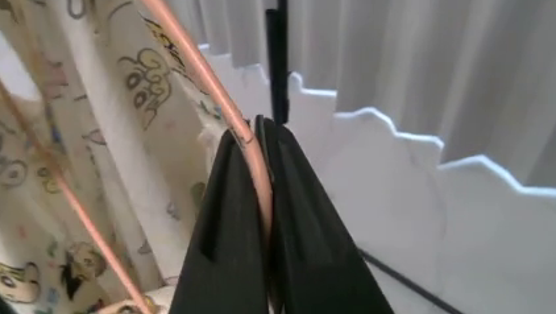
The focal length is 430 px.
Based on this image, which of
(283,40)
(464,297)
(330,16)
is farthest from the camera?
(330,16)

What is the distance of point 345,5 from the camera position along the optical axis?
4.674ft

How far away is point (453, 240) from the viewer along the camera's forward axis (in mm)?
1334

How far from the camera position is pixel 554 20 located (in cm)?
110.1

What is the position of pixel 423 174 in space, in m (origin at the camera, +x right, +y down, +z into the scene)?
(0.481, 0.058, 1.503)

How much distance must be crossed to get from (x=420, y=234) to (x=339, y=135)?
474mm

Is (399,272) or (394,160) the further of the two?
(394,160)

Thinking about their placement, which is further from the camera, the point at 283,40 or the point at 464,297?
the point at 464,297

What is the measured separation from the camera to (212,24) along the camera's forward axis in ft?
6.15

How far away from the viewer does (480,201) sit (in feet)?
4.67

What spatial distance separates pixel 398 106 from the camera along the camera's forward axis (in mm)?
1561

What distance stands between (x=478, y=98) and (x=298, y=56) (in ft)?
2.29

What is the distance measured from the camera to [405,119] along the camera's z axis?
157.4 cm

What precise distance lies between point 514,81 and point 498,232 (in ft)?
1.45

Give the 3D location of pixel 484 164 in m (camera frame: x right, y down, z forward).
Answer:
(0.676, 0.022, 1.508)

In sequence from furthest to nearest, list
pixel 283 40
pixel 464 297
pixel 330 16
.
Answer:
1. pixel 330 16
2. pixel 464 297
3. pixel 283 40

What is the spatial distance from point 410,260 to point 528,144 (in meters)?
0.49

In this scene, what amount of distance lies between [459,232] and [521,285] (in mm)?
198

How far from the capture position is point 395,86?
1526 millimetres

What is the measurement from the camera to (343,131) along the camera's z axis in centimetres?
165.2

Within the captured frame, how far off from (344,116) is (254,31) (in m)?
0.52

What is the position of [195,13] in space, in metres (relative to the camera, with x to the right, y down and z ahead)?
(-0.383, -0.665, 1.915)

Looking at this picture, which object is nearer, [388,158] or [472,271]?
[472,271]
